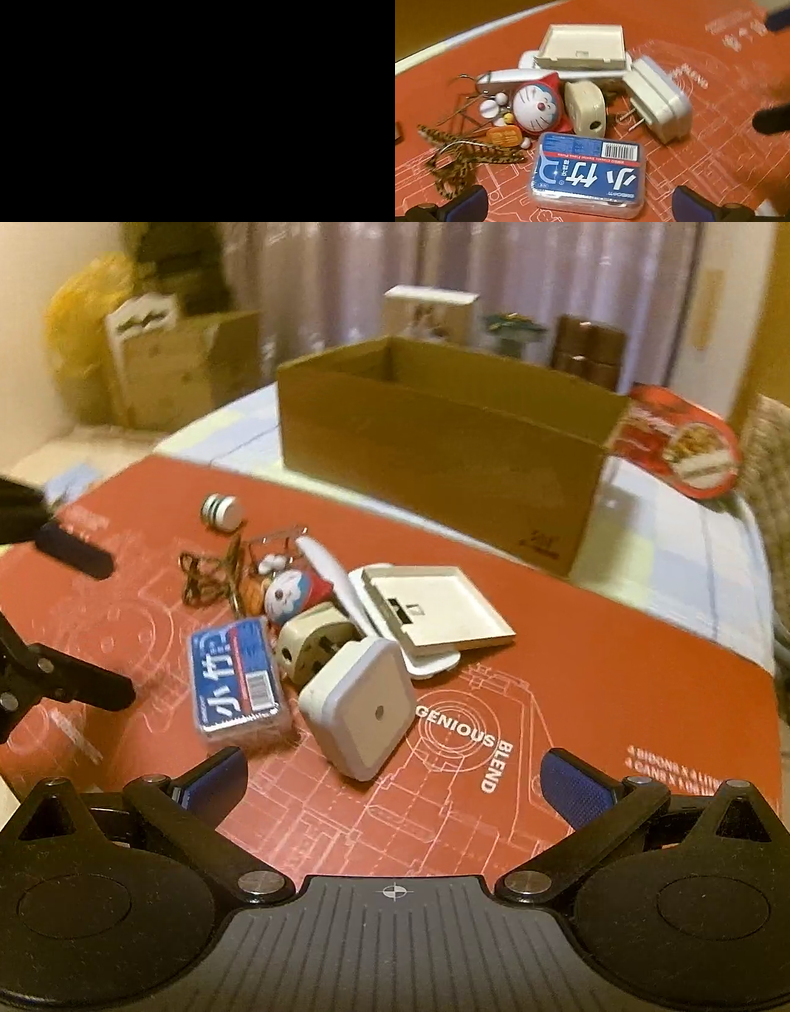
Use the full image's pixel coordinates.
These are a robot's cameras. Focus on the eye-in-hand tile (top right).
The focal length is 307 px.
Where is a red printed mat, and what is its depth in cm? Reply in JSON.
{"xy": [732, 83], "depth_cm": 31.0}
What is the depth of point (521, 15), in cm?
38.3
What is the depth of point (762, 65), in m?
0.329
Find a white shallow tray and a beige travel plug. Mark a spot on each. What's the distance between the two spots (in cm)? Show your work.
White shallow tray: at (583, 47), depth: about 32.5 cm
Beige travel plug: at (585, 108), depth: about 23.6 cm
Offset in the image plane: about 6.8 cm
Depth offset = 32.5 - 23.6 = 8.9 cm
Total distance = sqrt(offset in the image plane^2 + depth offset^2) = sqrt(6.8^2 + 8.9^2) = 11.2 cm
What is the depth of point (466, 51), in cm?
34.5
